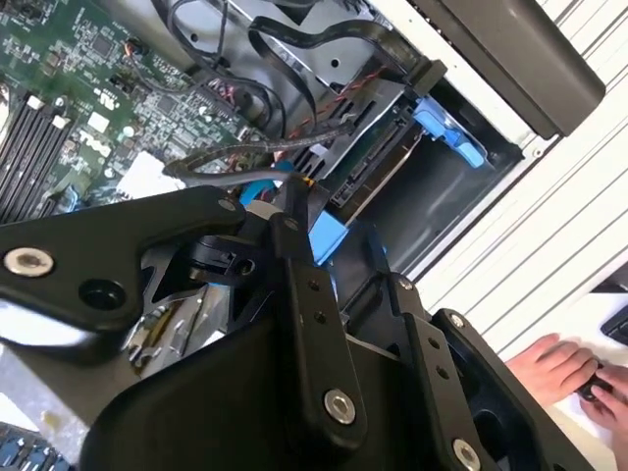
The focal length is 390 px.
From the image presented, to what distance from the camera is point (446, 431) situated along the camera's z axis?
0.07m

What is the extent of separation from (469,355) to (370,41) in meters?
0.11

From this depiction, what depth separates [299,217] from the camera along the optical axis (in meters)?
0.13

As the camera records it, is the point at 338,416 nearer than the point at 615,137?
Yes

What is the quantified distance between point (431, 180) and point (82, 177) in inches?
11.25

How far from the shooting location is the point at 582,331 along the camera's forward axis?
1.922ft

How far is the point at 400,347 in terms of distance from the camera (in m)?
0.10

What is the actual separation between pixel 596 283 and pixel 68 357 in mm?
515

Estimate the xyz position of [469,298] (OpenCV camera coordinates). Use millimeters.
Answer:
(173, 72, 428)

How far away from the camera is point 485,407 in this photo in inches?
3.82

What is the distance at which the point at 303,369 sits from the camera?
6.9cm

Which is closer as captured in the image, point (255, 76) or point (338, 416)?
point (338, 416)

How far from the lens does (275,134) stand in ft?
1.08

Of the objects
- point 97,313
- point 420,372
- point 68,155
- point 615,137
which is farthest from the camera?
point 615,137

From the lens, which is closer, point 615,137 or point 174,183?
point 174,183

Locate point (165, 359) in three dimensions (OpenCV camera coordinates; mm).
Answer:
(-112, 96, 294)

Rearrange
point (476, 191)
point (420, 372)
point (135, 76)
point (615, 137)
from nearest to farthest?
point (420, 372)
point (476, 191)
point (135, 76)
point (615, 137)

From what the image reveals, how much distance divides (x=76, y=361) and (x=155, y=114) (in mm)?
290

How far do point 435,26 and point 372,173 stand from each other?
0.07 meters

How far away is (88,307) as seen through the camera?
0.207ft

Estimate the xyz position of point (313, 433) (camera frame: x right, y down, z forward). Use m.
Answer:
(0.000, 0.031, 0.061)

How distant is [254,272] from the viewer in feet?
0.36
